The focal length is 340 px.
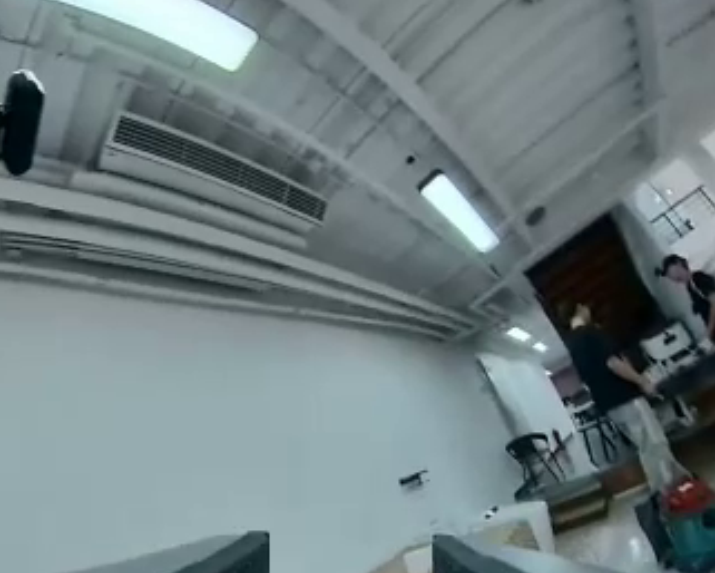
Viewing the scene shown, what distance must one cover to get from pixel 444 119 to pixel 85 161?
194.4 centimetres

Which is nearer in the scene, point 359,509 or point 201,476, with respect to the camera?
point 201,476

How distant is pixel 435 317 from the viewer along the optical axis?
386.1 centimetres

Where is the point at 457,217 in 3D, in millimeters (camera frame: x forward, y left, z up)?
(2408, -707, 505)

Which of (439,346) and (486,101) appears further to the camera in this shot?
(439,346)

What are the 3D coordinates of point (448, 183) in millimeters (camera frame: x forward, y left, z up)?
(2111, -563, 650)

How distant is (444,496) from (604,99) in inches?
139.92

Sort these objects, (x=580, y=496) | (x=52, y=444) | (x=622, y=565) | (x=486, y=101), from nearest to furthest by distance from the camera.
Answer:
(x=52, y=444), (x=622, y=565), (x=486, y=101), (x=580, y=496)

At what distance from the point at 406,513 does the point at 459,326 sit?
110.61 inches

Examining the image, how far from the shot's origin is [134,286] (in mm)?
1738

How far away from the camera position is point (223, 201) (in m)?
1.820

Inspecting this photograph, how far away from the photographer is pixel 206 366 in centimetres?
179.3

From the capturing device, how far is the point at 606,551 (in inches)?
59.99

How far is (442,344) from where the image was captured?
443.2 centimetres

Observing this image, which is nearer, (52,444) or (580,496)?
(52,444)

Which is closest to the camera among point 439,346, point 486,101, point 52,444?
point 52,444

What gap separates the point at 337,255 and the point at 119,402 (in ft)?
6.442

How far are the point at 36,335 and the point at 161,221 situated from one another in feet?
2.725

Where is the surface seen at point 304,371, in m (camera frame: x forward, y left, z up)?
(2.313, 0.381, -0.592)

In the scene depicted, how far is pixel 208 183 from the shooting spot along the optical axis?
1.675 metres

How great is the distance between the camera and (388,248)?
302.4 cm

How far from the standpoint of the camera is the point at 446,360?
166.59 inches

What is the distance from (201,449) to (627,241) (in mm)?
5015
